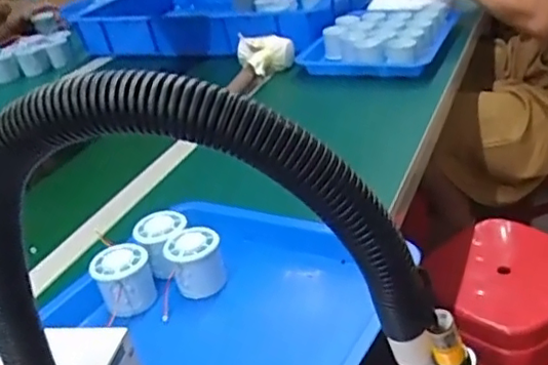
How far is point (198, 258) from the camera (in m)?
0.641
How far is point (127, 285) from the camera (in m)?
0.629
